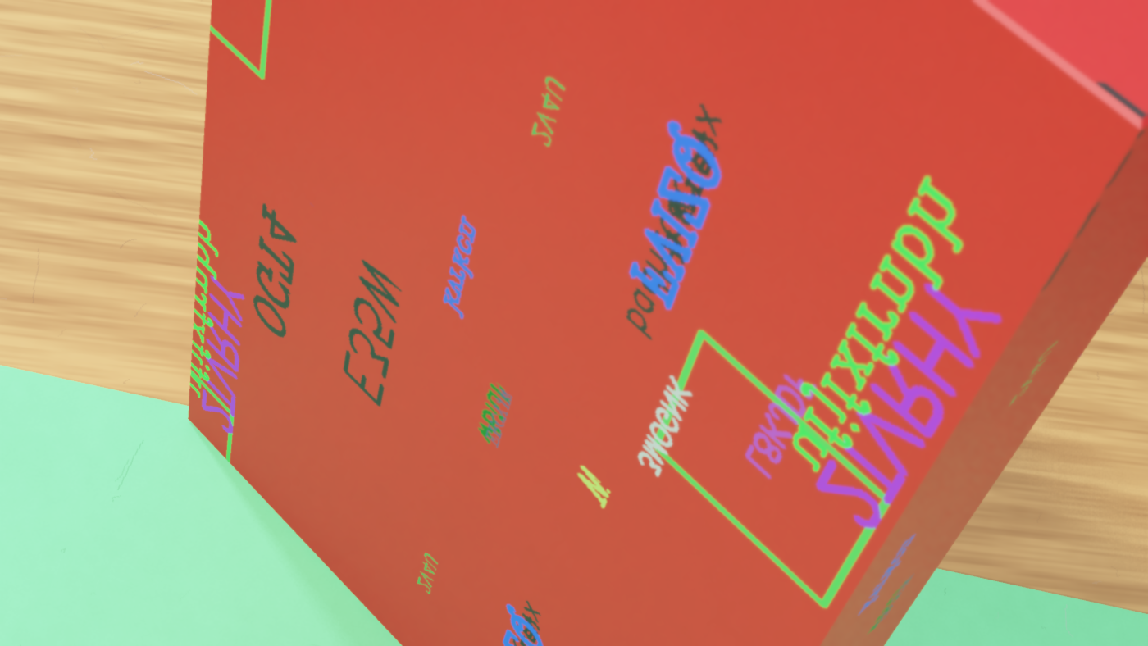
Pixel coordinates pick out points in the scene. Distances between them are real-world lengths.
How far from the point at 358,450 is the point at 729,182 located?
0.174 m

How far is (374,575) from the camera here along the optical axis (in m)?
0.478

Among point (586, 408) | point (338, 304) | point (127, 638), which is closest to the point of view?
point (586, 408)

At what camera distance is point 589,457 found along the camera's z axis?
0.375 meters

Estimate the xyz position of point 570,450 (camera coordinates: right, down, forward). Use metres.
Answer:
(-0.001, 0.026, 0.379)

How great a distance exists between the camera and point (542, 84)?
32.7 cm

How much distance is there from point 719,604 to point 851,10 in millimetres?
143

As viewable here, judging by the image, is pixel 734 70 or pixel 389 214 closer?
pixel 734 70

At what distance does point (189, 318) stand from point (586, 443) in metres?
0.204

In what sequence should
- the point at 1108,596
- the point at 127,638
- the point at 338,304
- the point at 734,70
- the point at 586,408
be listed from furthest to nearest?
the point at 1108,596, the point at 127,638, the point at 338,304, the point at 586,408, the point at 734,70

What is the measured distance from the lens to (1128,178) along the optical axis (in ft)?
0.843

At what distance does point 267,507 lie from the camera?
0.505 meters

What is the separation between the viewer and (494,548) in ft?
1.390

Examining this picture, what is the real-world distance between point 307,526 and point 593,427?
14.9 cm

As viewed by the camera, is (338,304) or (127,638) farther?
(127,638)

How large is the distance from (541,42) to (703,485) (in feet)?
0.295

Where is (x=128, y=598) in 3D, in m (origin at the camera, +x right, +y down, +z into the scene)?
(-0.115, 0.071, 0.481)

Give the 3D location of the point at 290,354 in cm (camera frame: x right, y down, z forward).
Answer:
(-6.9, 0.8, 45.1)

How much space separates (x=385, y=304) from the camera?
1.329 ft

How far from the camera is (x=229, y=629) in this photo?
0.481 metres

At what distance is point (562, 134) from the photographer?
0.330 m

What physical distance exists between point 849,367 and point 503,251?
85mm

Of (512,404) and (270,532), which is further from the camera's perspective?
(270,532)
